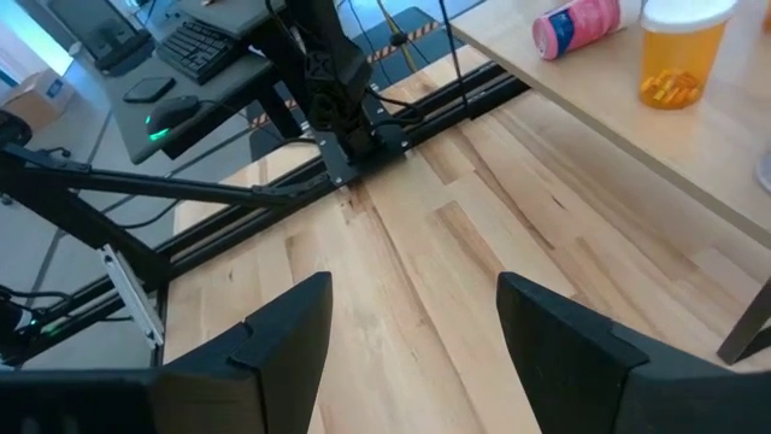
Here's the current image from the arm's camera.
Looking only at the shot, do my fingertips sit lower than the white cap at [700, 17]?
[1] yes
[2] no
[1]
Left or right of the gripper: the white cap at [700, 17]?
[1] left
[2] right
[2]
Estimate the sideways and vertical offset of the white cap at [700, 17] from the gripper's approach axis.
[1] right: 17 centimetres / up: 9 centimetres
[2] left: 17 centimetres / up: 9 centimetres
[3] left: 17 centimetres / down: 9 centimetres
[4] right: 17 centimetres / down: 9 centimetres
[1]
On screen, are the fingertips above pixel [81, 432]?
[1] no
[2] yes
[2]
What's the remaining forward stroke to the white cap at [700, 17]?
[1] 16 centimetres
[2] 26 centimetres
[1]
